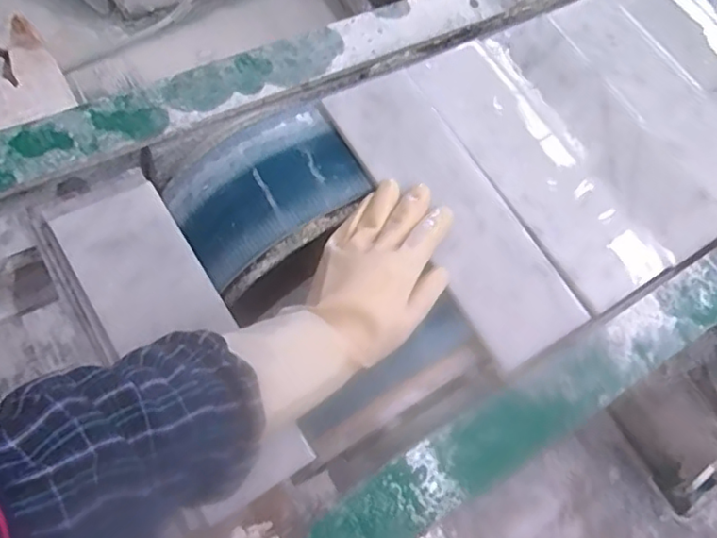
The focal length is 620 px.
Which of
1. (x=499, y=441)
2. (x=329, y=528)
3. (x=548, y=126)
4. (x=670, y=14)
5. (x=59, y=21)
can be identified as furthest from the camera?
(x=59, y=21)

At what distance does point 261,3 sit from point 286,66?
1013 millimetres

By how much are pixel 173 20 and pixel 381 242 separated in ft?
3.900

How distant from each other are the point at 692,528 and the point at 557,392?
3.088 ft

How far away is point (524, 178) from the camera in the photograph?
604 millimetres

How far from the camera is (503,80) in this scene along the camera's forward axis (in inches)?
25.44

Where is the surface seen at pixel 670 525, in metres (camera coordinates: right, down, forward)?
(0.603, 0.496, 1.237)

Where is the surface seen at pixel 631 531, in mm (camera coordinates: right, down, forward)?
(524, 505, 1223)

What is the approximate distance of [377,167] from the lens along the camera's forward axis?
579 mm

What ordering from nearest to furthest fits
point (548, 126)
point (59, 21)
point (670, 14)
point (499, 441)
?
point (499, 441) → point (548, 126) → point (670, 14) → point (59, 21)

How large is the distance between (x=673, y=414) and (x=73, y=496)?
1.108 meters

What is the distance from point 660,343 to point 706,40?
1.227 feet

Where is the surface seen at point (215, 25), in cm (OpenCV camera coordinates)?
(-35.0, -59.5, 151.6)

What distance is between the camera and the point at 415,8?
0.716 m

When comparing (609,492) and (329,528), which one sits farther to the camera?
(609,492)

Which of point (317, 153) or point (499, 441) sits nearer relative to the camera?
point (499, 441)

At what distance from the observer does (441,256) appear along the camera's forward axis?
550 millimetres

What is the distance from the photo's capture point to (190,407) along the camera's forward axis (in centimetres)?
33.5

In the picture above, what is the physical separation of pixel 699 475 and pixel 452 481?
2.612ft

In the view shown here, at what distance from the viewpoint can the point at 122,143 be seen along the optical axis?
0.578 m

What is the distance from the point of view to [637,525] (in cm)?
122.9

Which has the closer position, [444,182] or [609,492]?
[444,182]

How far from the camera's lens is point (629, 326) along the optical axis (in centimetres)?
59.5
